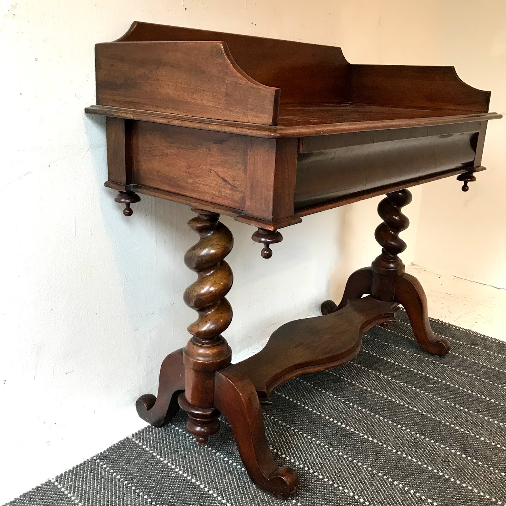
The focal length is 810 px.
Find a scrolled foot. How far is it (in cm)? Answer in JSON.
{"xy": [251, 432], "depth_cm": 174.1}
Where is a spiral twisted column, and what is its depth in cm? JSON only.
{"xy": [207, 323], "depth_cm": 175.1}
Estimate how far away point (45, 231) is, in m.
1.751
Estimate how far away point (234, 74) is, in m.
1.466
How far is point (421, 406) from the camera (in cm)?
213.0
